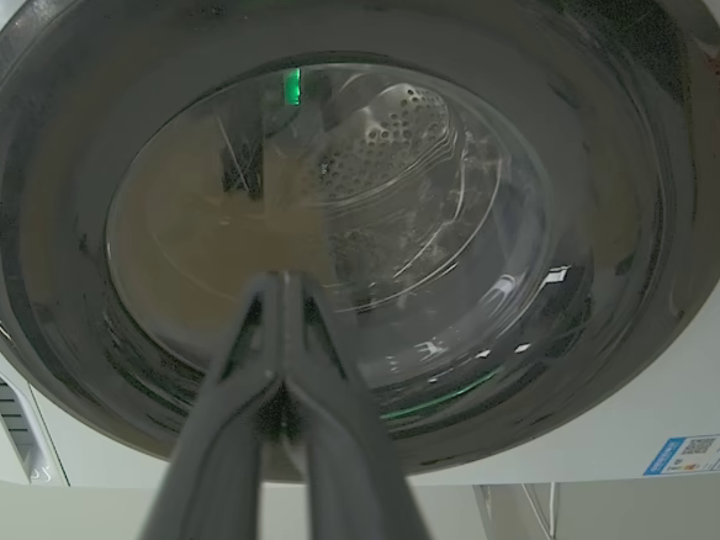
Operator: The surface at column 390, row 333: more than 72 centimetres from the lens or not? Answer yes or no.
Robot: no
Operator: The surface at column 486, row 425: more than 30 centimetres from the lens or not? Answer yes or no.
Robot: yes
Operator: The surface at column 650, row 106: more than 60 centimetres from the lens or not? Answer yes or no.
Robot: no
Operator: The surface at column 370, row 38: more than 40 centimetres from the lens or not? Answer yes or no.
Robot: no
Operator: The surface at column 440, row 201: more than 65 centimetres from the lens or not? Answer yes or no.
Robot: no
Operator: The surface at column 681, row 306: more than 30 centimetres from the lens or not? Answer yes or no.
Robot: yes
Operator: How far apart are the surface at column 440, row 201 and the surface at column 681, row 306 in real space, point to point? No need to be exact.
Robot: ~18 centimetres
